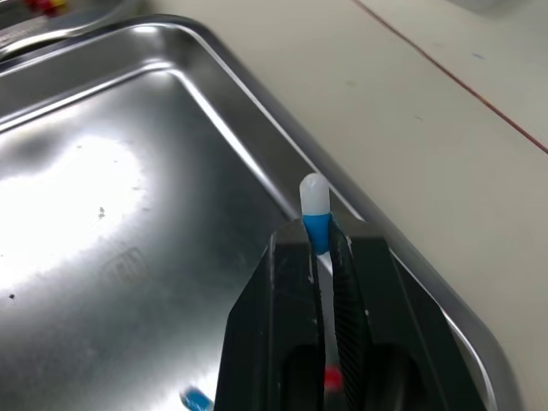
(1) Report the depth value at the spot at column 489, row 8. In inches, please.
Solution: 10.8 in.
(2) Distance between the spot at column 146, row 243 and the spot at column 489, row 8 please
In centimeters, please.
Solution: 28.5 cm.
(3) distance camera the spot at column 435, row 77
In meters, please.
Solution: 0.249 m.
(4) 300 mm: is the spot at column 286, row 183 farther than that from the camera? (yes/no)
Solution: No.
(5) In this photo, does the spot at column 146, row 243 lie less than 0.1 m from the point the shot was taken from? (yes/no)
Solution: No.
